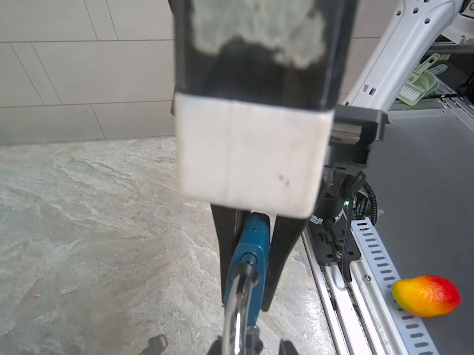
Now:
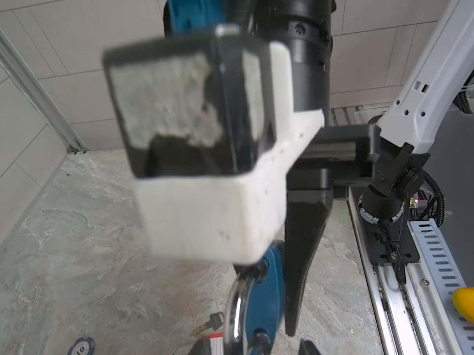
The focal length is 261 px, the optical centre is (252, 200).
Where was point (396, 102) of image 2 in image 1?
[345, 103]
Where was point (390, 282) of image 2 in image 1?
[337, 281]
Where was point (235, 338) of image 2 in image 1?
moved
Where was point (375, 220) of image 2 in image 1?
[320, 221]
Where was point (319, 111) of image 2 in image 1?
moved
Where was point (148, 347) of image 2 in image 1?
out of view
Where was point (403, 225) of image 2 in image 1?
[346, 224]
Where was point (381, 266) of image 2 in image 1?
[328, 266]
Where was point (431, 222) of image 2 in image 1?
[367, 221]
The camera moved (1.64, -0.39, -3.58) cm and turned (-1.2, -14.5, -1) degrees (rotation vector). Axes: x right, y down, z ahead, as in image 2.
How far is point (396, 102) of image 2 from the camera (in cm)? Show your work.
Same point in image 1: (345, 103)
Lens distortion: small, but non-square pixels can throw off triangulation
Depth by eye ≈ 34.1 cm
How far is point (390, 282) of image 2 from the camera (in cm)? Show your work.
Same point in image 1: (337, 281)
Lens distortion: small, but non-square pixels can throw off triangulation
Depth by eye ≈ 39.1 cm
